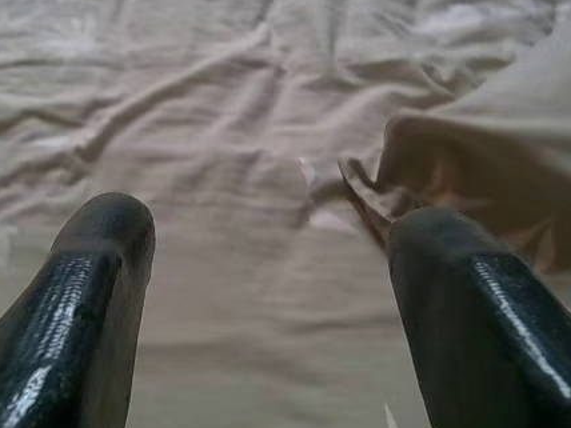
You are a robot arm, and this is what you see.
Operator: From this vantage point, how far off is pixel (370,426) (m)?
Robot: 0.342 metres.
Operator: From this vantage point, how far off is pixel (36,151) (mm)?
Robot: 404 millimetres.
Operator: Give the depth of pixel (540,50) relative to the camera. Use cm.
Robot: 40.4 centimetres.
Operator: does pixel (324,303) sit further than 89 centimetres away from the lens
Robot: No.
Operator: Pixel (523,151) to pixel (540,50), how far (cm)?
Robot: 10.9 centimetres.
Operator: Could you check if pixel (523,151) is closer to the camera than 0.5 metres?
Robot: Yes.
